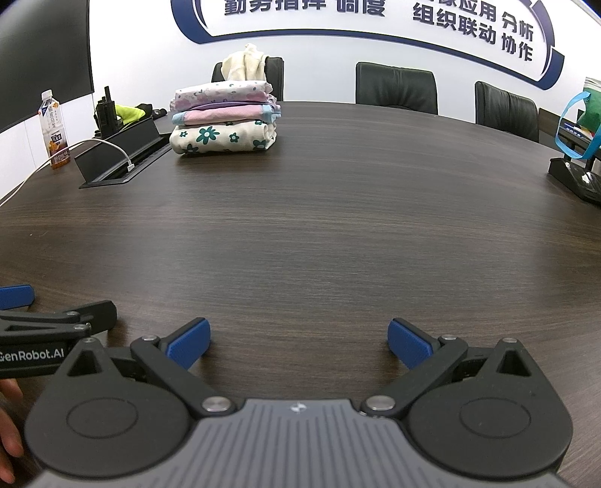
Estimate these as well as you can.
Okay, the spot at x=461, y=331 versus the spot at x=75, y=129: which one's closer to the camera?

spot at x=461, y=331

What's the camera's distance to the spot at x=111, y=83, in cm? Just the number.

183.4

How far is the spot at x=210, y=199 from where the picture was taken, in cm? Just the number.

29.0

